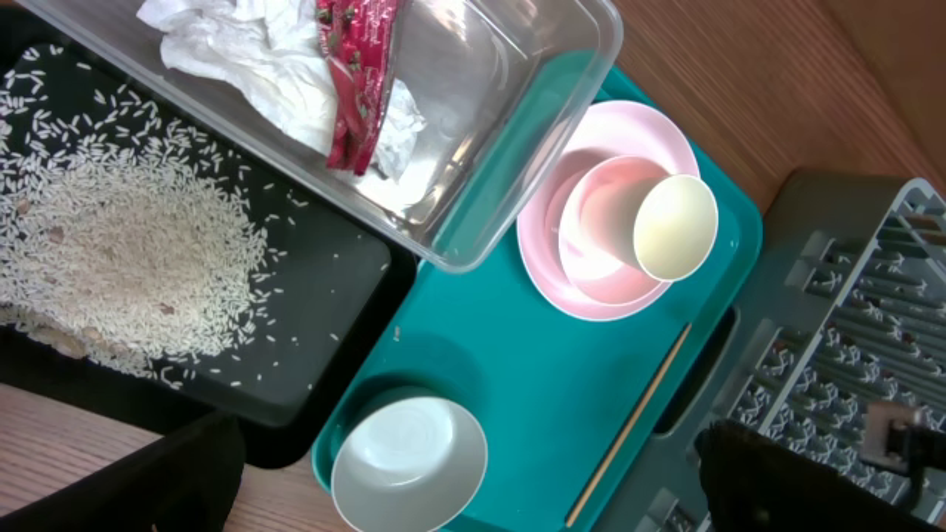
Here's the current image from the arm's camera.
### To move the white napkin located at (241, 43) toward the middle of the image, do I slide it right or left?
right

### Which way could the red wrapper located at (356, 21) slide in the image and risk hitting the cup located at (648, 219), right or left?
right

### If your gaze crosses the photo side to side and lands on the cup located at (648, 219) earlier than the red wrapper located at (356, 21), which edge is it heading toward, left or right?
left

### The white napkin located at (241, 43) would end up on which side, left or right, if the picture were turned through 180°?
right

